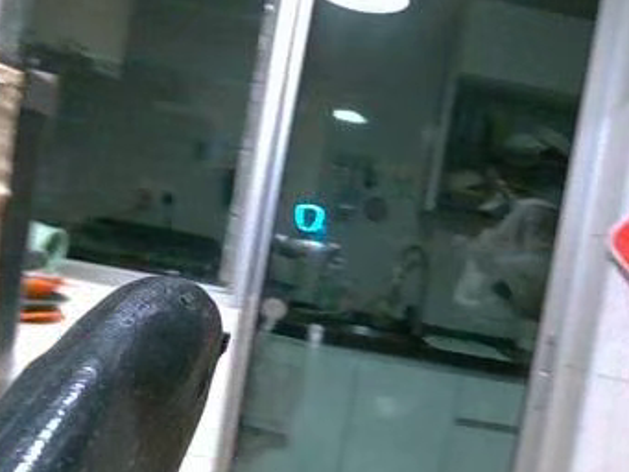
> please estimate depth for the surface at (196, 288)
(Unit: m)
0.102 m.
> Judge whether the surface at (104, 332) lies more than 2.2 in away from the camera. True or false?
True.
